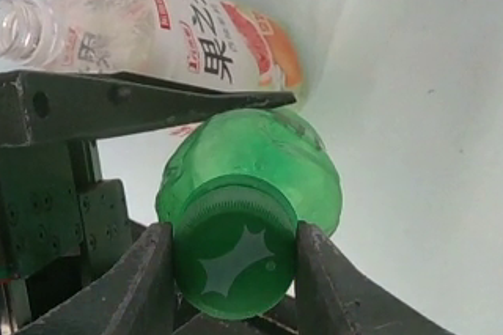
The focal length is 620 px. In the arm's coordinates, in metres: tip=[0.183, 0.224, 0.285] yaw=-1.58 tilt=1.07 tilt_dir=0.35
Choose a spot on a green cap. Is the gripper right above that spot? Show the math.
Green cap: at (236, 228)
Going straight down, the gripper lands at: (236, 238)
Gap right in the picture ≈ 0.006 m
Gap up in the picture ≈ 0.002 m
Picture right, in the arm's axes = (cos(yaw), sin(yaw)) = (cos(-1.58), sin(-1.58)) = (-0.009, -1.000)
Picture up, in the arm's axes = (-sin(yaw), cos(yaw)) = (1.000, -0.009)
Move = gap right · picture right + gap up · picture up = 0.006 · (-0.009, -1.000) + 0.002 · (1.000, -0.009) = (0.002, -0.006) m
Target = tip + move = (0.183, 0.224) + (0.002, -0.006) = (0.185, 0.218) m
Distance to move = √(0.002² + (-0.006)²) = 0.006 m
Lined up (within 0.02 m)? 0.006 < 0.02, so yes
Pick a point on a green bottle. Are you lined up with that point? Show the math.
Green bottle: at (257, 195)
Going straight down, the gripper lands at: (236, 238)
Gap right in the picture ≈ 0.009 m
Gap up in the picture ≈ 0.010 m
Picture right, in the arm's axes = (cos(yaw), sin(yaw)) = (cos(-1.58), sin(-1.58)) = (-0.009, -1.000)
Picture up, in the arm's axes = (-sin(yaw), cos(yaw)) = (1.000, -0.009)
Move = gap right · picture right + gap up · picture up = 0.009 · (-0.009, -1.000) + 0.010 · (1.000, -0.009) = (0.010, -0.009) m
Target = tip + move = (0.183, 0.224) + (0.010, -0.009) = (0.193, 0.215) m
Distance to move = √(0.010² + (-0.009)²) = 0.013 m
Lined up (within 0.02 m)? 0.013 < 0.02, so yes
